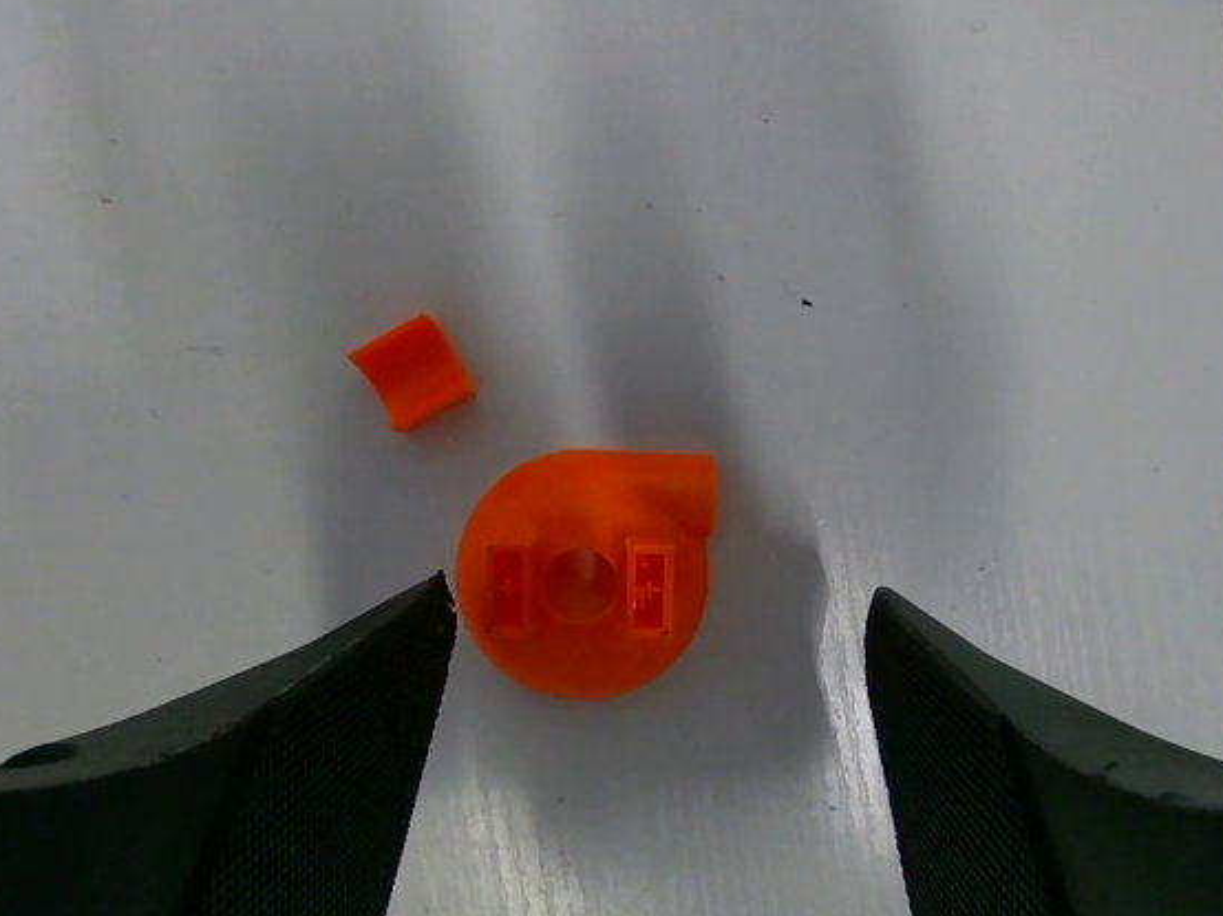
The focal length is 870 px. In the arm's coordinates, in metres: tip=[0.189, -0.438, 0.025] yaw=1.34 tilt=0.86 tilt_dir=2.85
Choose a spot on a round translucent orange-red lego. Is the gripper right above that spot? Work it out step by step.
Round translucent orange-red lego: pixel (581, 601)
Going straight down, the gripper lands at: (653, 602)
Offset right in the image ≈ -0.013 m
Offset up in the image ≈ -0.001 m
Image right, in the arm's axes = (cos(yaw), sin(yaw)) = (cos(1.34), sin(1.34)) = (0.229, 0.973)
Image up, in the arm's axes = (-sin(yaw), cos(yaw)) = (-0.973, 0.229)
Move = offset right × image right + offset up × image up = -0.013 × (0.229, 0.973) + (-0.001) × (-0.973, 0.229) = (-0.002, -0.013) m
Goal = tip + move = (0.189, -0.438) + (-0.002, -0.013) = (0.187, -0.451) m
Distance to move = √((-0.002)² + (-0.013)²) = 0.013 m
Lined up (within 0.02 m)? 0.013 < 0.02, so yes
